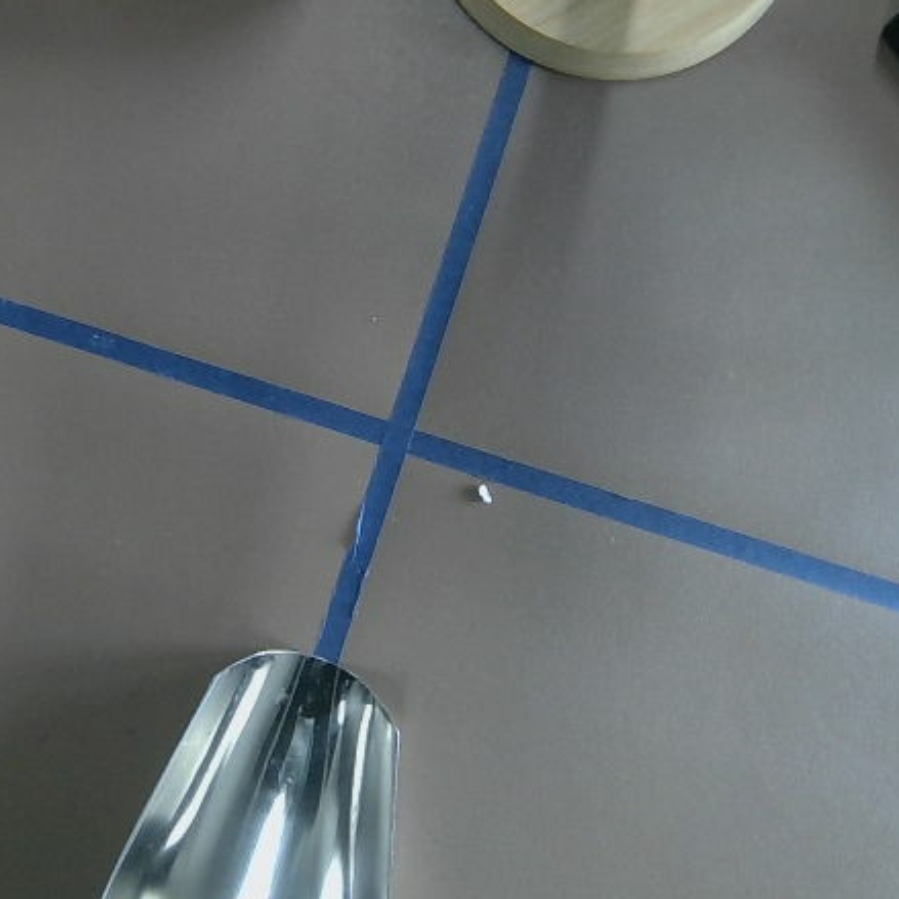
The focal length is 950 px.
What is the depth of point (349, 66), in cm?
37.1
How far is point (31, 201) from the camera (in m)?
0.368
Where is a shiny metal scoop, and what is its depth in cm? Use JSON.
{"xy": [259, 854], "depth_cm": 32.7}
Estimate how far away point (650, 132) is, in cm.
37.0
